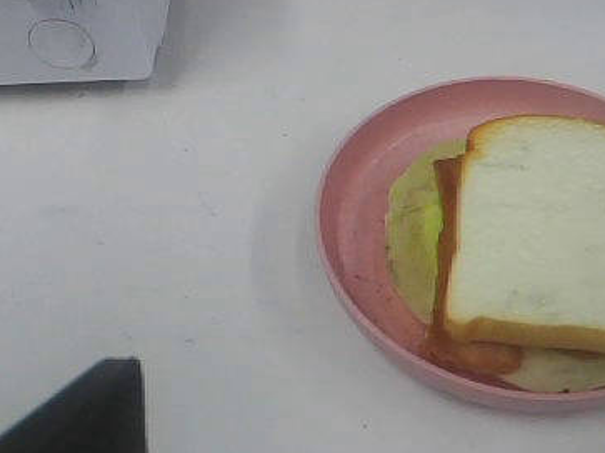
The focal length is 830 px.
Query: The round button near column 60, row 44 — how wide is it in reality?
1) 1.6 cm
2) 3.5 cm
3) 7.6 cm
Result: 2)
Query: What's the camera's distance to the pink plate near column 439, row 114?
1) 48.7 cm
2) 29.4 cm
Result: 1)
